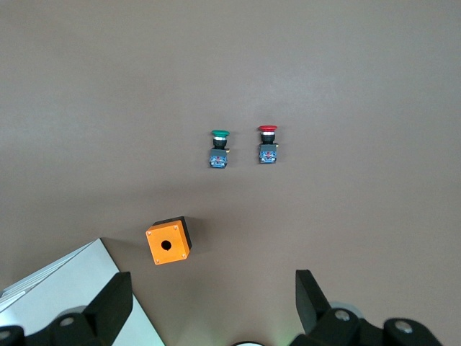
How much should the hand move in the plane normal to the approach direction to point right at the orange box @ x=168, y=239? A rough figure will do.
0.12 m left and 0.13 m down

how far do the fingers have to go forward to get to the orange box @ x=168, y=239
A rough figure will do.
0.41 m

